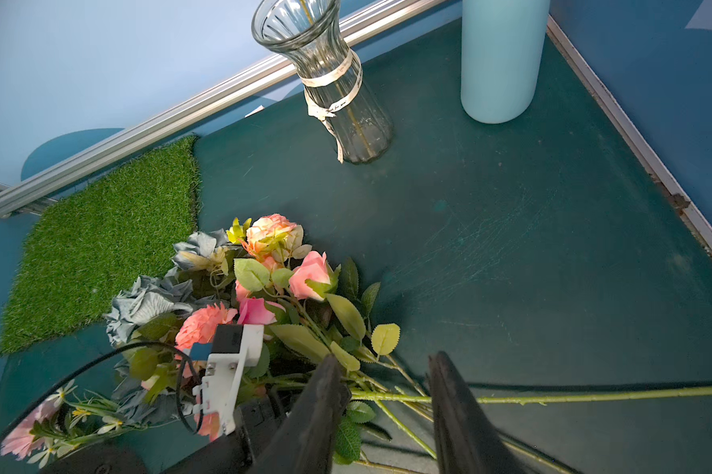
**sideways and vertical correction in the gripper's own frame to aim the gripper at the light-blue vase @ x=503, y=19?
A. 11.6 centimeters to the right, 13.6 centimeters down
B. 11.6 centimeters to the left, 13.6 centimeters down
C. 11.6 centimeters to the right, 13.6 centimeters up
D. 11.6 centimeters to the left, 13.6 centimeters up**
C. 11.6 centimeters to the right, 13.6 centimeters up

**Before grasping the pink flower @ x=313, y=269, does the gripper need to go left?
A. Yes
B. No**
A. Yes

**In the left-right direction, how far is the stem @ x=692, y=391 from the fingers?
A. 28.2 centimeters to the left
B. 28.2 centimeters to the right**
B. 28.2 centimeters to the right

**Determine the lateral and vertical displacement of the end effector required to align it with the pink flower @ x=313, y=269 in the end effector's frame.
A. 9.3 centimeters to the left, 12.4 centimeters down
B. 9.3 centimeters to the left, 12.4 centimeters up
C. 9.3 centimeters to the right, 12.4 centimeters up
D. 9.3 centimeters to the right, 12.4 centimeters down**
A. 9.3 centimeters to the left, 12.4 centimeters down

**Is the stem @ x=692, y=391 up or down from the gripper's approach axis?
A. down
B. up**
A. down

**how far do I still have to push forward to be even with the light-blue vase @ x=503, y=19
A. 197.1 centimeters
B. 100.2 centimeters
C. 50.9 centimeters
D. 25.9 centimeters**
D. 25.9 centimeters

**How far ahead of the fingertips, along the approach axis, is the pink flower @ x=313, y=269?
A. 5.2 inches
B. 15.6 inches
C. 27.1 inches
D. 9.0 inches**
D. 9.0 inches

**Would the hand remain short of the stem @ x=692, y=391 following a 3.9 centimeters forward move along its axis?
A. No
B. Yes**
B. Yes

